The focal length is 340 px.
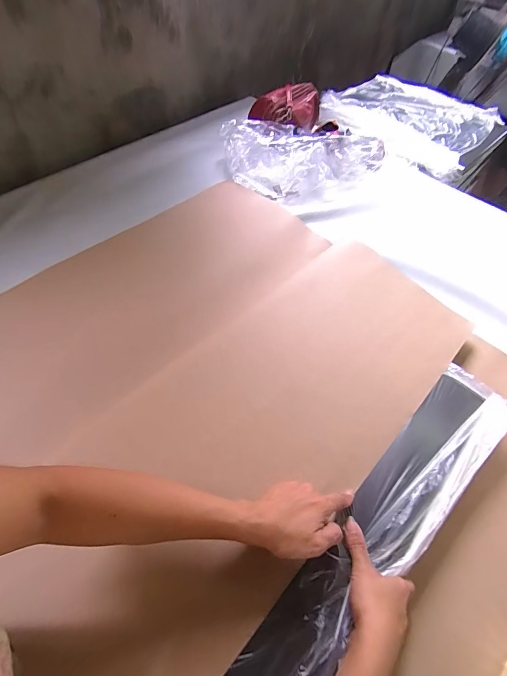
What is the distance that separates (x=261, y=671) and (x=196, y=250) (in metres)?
0.648

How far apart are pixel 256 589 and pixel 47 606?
0.673ft

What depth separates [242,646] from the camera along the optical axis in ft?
1.041

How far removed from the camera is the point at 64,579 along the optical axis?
1.093 feet

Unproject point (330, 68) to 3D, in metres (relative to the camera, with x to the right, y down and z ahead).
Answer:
(0.299, -1.041, 1.343)

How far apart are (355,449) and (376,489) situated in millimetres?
55

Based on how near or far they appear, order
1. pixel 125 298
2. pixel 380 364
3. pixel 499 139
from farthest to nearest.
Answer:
pixel 499 139 → pixel 125 298 → pixel 380 364

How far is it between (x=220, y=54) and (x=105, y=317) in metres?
0.953

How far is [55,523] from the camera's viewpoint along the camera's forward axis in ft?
0.911

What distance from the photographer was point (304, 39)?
124.2 cm

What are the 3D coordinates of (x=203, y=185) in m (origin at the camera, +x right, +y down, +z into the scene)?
(-0.128, -0.387, 0.869)

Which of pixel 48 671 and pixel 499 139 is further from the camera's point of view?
pixel 499 139

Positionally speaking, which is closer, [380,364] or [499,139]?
[380,364]

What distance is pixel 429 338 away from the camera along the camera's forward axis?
577mm

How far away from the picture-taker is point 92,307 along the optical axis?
60.1 cm

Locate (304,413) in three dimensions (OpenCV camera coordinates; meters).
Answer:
(0.073, 0.108, 0.477)

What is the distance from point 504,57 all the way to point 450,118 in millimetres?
498

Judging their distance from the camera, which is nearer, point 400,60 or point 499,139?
point 499,139

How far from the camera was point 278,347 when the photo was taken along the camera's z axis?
531 millimetres

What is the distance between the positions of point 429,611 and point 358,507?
0.424ft

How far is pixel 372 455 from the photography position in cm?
45.1

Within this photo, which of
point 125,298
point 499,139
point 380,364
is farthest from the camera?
point 499,139

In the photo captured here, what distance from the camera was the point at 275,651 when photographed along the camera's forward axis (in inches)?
12.35
